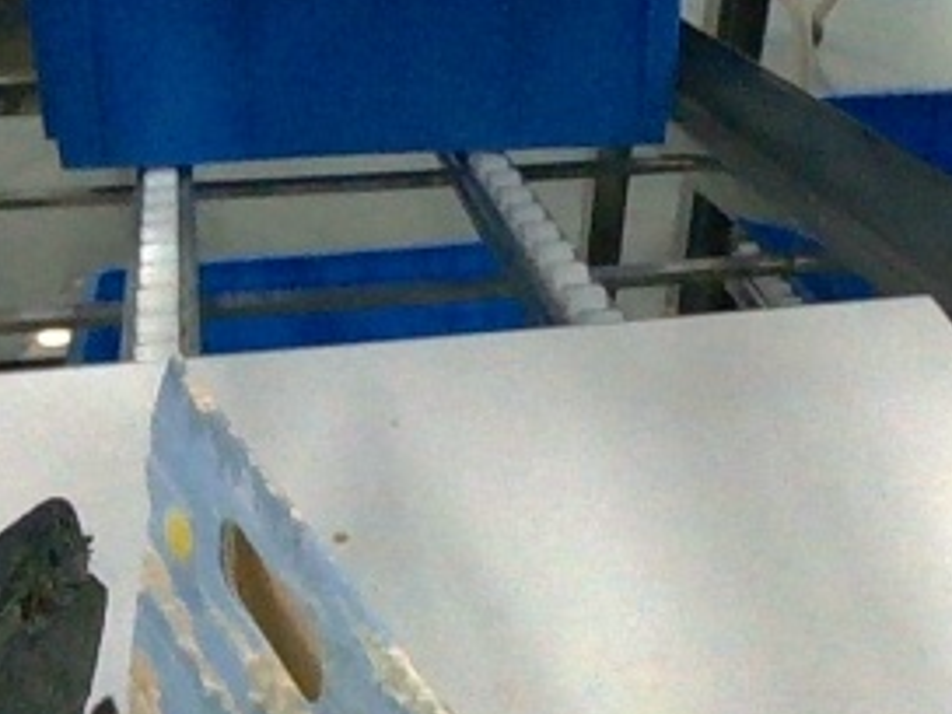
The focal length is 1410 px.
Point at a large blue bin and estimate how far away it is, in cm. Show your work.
Location: (225, 15)
Opposite edges: (31, 24), (678, 9)
Apparent span = sqrt((678 - 31)^2 + (24 - 9)^2) = 647 px
Physical span: about 44.1 cm
Distance = focal length * physical span / apparent span = 1410 * 44.1 / 647 = 96.1 cm
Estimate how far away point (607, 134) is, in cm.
103.0
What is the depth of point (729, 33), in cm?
127.8
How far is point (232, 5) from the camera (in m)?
0.933
